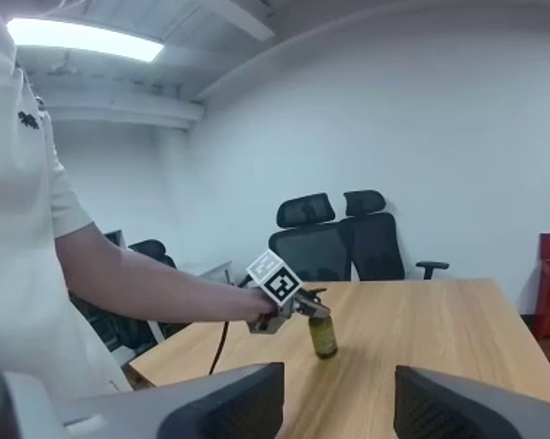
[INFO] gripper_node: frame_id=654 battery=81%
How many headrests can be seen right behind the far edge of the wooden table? Two headrests
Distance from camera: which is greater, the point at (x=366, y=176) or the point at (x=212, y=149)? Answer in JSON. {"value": "point at (x=212, y=149)"}
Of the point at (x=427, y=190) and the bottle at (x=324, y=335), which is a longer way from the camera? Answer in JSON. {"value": "point at (x=427, y=190)"}
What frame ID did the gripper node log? The gripper node logged frame ID 654.
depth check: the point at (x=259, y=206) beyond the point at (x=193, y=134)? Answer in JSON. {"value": false}
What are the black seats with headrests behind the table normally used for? They are normally used for sitting on, such as while working at a desk or table.
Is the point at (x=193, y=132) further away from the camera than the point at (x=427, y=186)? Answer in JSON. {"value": true}
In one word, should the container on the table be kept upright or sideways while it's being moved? Upright
